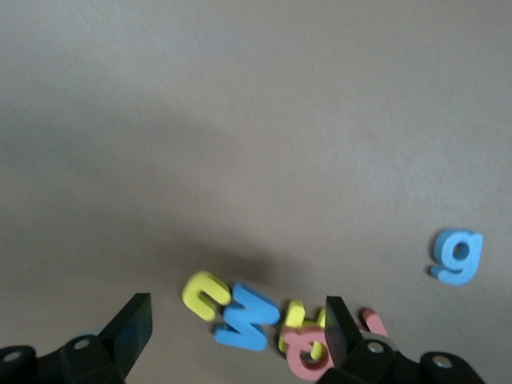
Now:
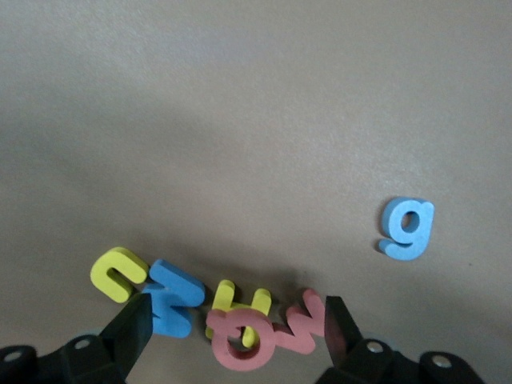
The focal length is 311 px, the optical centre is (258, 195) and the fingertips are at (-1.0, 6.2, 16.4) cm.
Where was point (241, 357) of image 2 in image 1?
[311, 368]
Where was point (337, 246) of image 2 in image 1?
[392, 270]
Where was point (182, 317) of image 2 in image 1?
[260, 333]
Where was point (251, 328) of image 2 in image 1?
[319, 343]
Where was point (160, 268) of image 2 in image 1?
[241, 290]
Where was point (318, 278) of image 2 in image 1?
[376, 299]
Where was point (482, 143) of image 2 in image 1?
out of view
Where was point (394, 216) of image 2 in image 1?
[446, 247]
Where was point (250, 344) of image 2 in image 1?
[317, 356]
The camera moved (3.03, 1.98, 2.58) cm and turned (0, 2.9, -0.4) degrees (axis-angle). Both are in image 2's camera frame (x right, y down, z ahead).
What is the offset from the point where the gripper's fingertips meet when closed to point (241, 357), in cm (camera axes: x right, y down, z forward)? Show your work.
Match in image 1: (311, 368)
Lens distortion: small
Corrected for the turn = (311, 368) rotated by (0, -2.9, 0.4) degrees = (294, 367)
Parallax in x = 294 - 241 = 53 px
Pixels from centre = 294 - 258 = 36 px
Depth = (focal length * move right - pixels from centre * move ahead) / parallax = (311 * 3.03 - 36 * 2.58) / 53 = (942.33 - 92.88) / 53 = 849.45 / 53 = 16.0 cm
Right of the camera = (x - centre x) * depth / focal length = (241 - 258) * 16.0 / 311 = -0.9 cm
Down from the camera = (y - centre y) * depth / focal length = (357 - 195) * 16.0 / 311 = 8.3 cm
Offset = (right, down, depth) - fingertips = (-0.9, 8.3, 16.0) - (-1.0, 6.2, 16.4) = (0.1, 2.1, -0.4) cm
Between the fingers? no
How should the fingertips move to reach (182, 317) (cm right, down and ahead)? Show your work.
Match in image 1: (260, 333)
Lens distortion: small
Corrected for the turn = (260, 333) rotated by (0, -2.9, 0.4) degrees = (243, 333)
Parallax in x = 243 - 182 = 61 px
Pixels from centre = 243 - 258 = -15 px
Depth = (focal length * move right - pixels from centre * move ahead) / parallax = (311 * 3.03 - (-15) * 2.58) / 61 = (942.33 - (-38.7)) / 61 = 981.03 / 61 = 16.1 cm
Right of the camera = (x - centre x) * depth / focal length = (182 - 258) * 16.1 / 311 = -3.9 cm
Down from the camera = (y - centre y) * depth / focal length = (317 - 195) * 16.1 / 311 = 6.3 cm
Offset = (right, down, depth) - fingertips = (-3.9, 6.3, 16.1) - (-1.0, 6.2, 16.4) = (-2.9, 0.1, -0.3) cm
Between the fingers? maybe
